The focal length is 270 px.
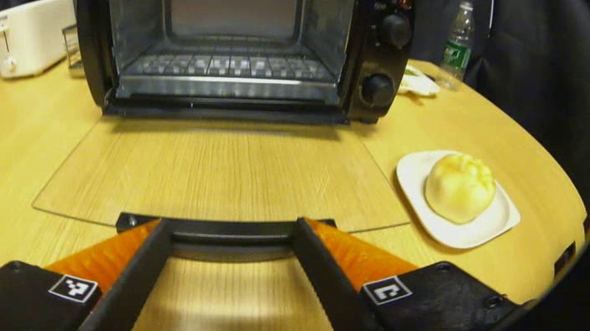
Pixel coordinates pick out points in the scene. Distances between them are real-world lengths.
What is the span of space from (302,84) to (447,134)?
8.65 inches

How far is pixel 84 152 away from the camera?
197mm

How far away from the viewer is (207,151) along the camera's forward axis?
0.234 m

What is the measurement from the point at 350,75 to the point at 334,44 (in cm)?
4.9

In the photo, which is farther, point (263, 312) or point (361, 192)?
point (361, 192)

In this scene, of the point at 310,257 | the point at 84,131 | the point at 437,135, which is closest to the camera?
the point at 310,257

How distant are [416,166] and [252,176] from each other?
0.164 metres

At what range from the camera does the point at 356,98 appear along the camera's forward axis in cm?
26.6

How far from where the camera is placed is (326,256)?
11.7 cm

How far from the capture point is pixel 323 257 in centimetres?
11.6

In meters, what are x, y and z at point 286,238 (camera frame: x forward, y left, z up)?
(0.156, 0.003, -0.050)

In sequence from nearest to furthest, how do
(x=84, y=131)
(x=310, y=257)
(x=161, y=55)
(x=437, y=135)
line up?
(x=310, y=257)
(x=84, y=131)
(x=161, y=55)
(x=437, y=135)

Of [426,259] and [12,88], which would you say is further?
[12,88]

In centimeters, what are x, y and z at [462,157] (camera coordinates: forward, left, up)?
(21.8, -15.9, -0.1)

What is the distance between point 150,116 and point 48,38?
358 millimetres

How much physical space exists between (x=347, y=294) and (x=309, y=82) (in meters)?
0.230

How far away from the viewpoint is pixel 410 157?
260mm

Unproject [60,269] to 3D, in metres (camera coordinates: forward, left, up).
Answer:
(0.070, 0.088, -0.056)

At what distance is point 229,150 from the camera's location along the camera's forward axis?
0.240 meters

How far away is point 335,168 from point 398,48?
0.145 metres

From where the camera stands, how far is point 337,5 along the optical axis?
0.775 feet

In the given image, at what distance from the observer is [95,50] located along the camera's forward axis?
17.8 cm

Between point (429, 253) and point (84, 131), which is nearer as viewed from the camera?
point (429, 253)
